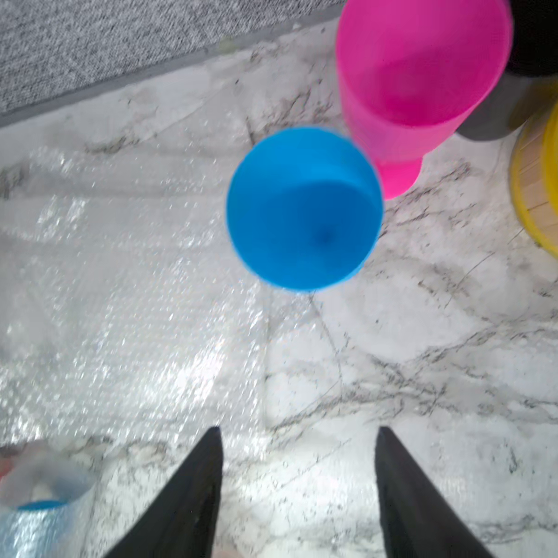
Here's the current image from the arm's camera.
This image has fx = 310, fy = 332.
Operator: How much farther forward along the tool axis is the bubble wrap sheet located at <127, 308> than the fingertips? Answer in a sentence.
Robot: That'd be 248 millimeters.
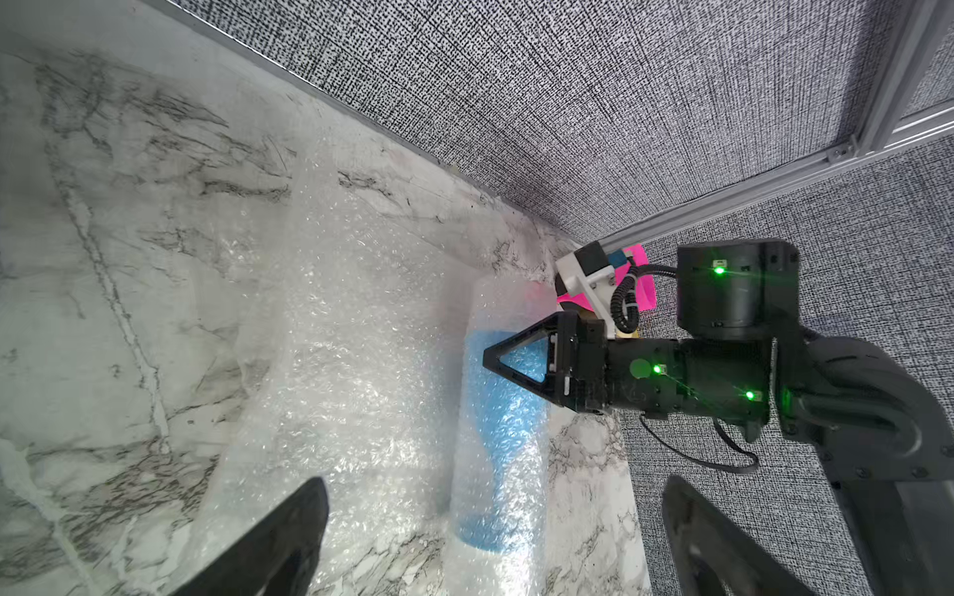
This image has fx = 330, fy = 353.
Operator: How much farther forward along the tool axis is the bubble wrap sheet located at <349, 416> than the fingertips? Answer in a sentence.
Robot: That'd be 137 millimeters.
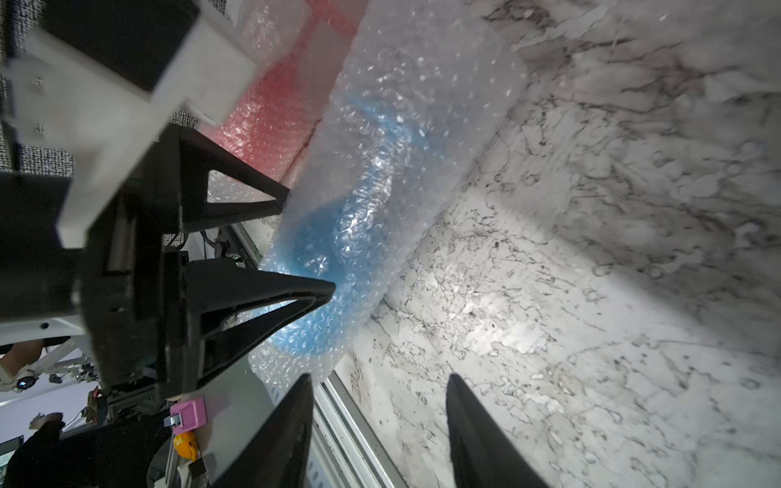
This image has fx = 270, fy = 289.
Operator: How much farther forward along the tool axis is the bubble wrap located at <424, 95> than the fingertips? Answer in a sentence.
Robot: That'd be 97 millimeters.
